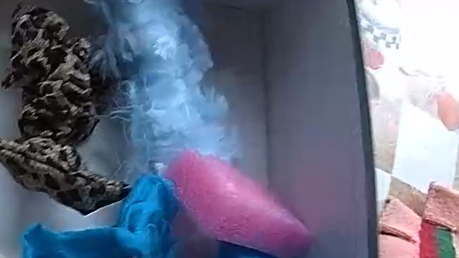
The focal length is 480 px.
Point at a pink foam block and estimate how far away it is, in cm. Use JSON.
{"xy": [220, 196], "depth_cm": 20.6}
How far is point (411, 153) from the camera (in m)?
0.324
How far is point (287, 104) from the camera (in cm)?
27.0
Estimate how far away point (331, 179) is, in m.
0.224
